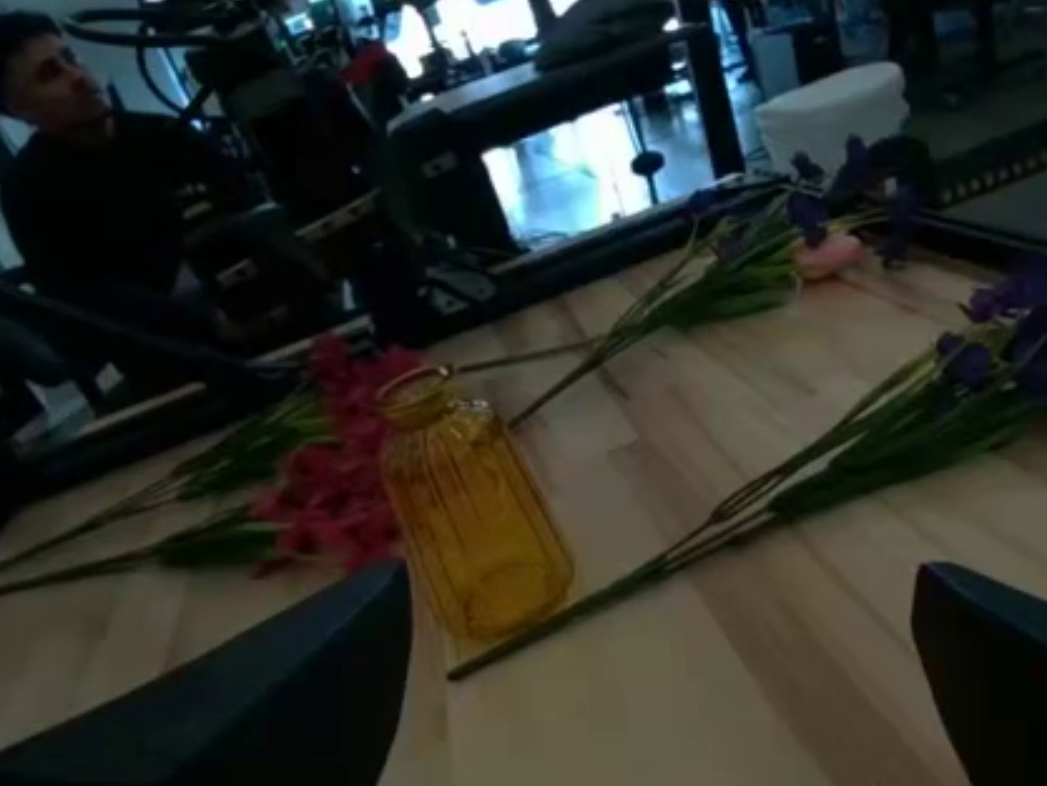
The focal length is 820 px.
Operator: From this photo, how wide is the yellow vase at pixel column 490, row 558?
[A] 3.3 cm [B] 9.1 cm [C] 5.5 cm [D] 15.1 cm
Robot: [C]
